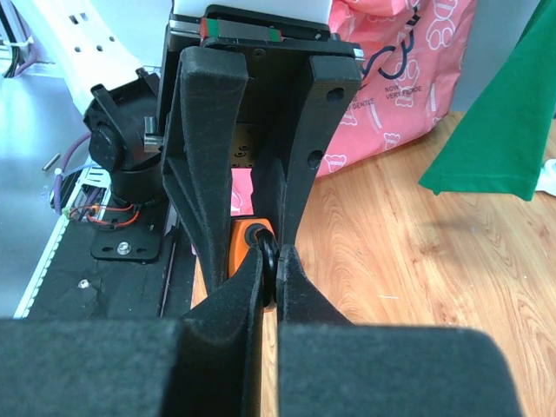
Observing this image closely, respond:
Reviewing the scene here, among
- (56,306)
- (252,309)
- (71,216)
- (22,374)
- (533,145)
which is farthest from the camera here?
(71,216)

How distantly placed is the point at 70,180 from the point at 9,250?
4.42 inches

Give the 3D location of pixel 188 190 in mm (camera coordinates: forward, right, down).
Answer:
(183, -43, -9)

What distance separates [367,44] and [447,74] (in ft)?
0.621

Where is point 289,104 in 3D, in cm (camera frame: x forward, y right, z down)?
(15.7, 0.5, -4.4)

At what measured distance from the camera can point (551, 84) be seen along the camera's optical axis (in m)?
0.290

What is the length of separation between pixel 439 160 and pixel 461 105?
406 mm

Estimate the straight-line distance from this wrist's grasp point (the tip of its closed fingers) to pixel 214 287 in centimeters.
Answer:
4.4

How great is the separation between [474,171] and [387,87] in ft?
0.724

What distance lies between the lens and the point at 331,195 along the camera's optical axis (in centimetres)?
50.5

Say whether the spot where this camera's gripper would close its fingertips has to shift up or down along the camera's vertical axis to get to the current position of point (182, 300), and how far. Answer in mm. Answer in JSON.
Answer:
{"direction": "down", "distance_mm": 75}

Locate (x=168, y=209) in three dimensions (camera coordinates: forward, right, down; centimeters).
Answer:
(44.7, -12.9, 0.2)

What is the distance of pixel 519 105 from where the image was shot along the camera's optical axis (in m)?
0.311

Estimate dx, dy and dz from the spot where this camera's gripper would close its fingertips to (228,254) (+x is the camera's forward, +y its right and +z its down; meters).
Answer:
(0.024, -0.021, 0.002)

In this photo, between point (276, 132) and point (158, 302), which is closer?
point (276, 132)

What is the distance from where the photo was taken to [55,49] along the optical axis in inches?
13.54

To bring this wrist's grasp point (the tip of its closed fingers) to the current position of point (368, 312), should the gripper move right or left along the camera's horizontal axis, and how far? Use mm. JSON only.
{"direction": "right", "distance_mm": 98}

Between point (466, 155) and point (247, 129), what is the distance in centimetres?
27.2

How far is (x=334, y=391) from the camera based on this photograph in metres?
0.030

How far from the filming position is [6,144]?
0.501m

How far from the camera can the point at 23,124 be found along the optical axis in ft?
1.743

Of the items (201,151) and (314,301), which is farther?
(201,151)

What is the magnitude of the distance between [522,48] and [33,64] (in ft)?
2.305

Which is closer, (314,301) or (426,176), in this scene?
(314,301)

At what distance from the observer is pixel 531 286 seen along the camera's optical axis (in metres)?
0.436

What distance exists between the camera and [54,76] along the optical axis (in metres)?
0.618

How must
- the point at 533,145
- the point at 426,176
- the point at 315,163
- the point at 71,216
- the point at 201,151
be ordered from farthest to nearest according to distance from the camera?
the point at 71,216 → the point at 426,176 → the point at 533,145 → the point at 315,163 → the point at 201,151
